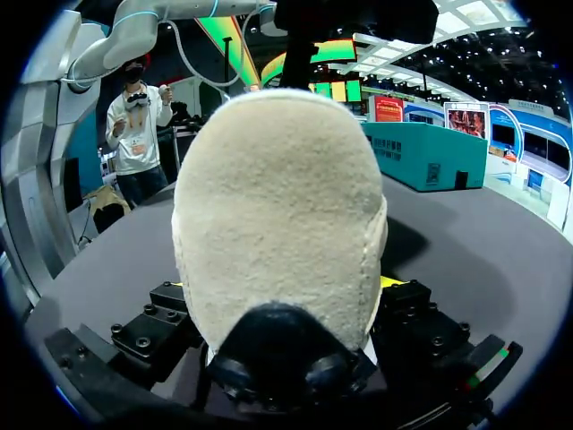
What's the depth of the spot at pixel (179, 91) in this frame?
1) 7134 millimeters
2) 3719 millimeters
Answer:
2
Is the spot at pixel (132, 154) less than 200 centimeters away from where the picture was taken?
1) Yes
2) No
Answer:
1
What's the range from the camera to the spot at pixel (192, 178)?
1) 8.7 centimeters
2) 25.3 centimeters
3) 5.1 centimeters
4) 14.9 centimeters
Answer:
3
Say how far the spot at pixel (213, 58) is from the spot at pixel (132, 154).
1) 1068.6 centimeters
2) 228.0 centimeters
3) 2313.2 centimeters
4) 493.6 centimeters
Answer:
4
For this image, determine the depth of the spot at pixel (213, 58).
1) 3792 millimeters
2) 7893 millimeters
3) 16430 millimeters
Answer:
1
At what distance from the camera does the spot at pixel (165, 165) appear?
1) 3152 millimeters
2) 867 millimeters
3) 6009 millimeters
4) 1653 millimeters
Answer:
4
